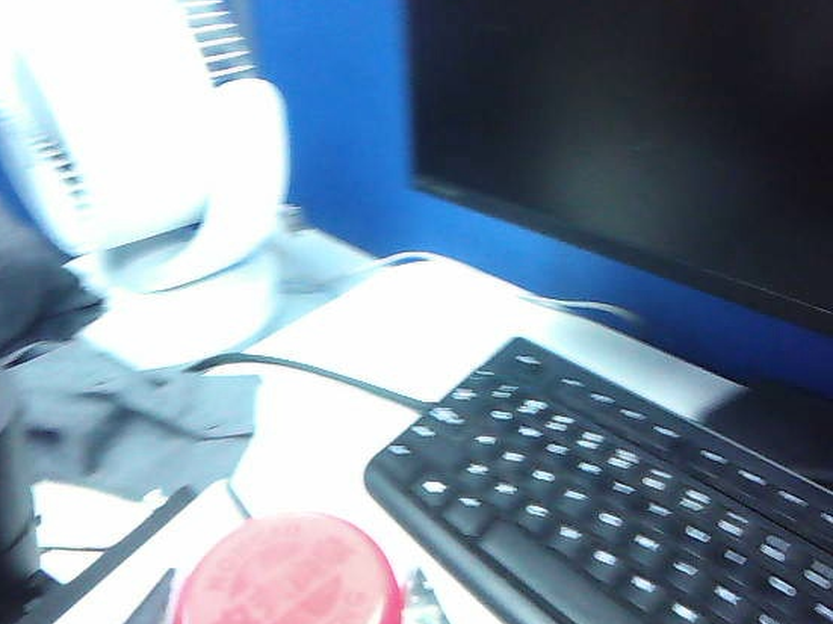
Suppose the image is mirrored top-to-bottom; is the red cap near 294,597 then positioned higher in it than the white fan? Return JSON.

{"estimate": "yes"}

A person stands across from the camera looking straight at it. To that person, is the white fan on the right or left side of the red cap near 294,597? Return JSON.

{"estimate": "right"}

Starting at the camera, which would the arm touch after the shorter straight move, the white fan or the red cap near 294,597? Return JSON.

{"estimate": "the red cap"}

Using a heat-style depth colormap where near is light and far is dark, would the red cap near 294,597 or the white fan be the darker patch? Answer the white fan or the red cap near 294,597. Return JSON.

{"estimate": "the white fan"}

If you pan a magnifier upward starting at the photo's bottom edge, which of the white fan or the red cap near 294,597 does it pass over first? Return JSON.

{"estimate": "the red cap"}

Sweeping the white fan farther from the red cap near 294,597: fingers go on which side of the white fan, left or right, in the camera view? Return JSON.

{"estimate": "right"}

